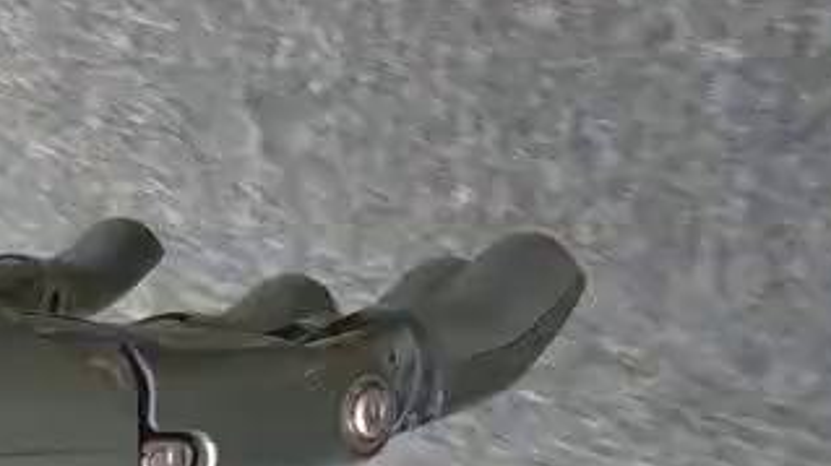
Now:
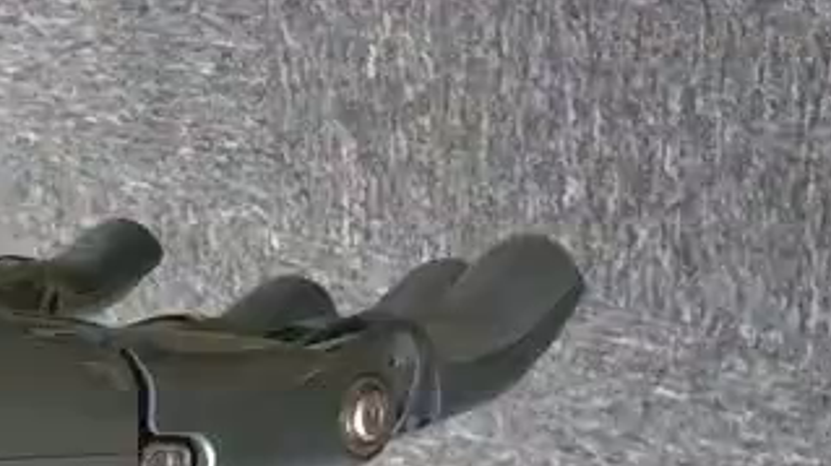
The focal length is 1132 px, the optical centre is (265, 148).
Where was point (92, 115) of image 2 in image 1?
[2, 76]
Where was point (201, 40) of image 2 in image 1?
[118, 14]
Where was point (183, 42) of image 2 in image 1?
[100, 15]
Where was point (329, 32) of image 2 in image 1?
[243, 20]
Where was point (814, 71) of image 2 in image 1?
[692, 108]
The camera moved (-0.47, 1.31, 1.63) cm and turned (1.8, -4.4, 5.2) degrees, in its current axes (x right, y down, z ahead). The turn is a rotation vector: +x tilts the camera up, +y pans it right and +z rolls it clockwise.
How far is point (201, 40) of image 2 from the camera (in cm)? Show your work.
Match in image 1: (118, 14)
Lens distortion: small
With the camera's turn undone = (118, 14) rotated by (-1.8, 4.4, -5.2) degrees = (196, 61)
Shift in y = 61 - 40 = 21 px
Pixels from centre = 61 - 148 = -87 px
Depth = (focal length * move down - pixels from centre * move ahead) / shift = (1132 * 1.31 - (-87) * 1.63) / 21 = (1482.92 - (-141.81)) / 21 = 1624.73 / 21 = 77.4 cm
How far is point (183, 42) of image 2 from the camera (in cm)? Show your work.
Match in image 1: (100, 15)
Lens distortion: small
With the camera's turn undone = (100, 15) rotated by (-1.8, 4.4, -5.2) degrees = (179, 63)
Shift in y = 63 - 42 = 21 px
Pixels from centre = 63 - 148 = -85 px
Depth = (focal length * move down - pixels from centre * move ahead) / shift = (1132 * 1.31 - (-85) * 1.63) / 21 = (1482.92 - (-138.55)) / 21 = 1621.47 / 21 = 77.2 cm
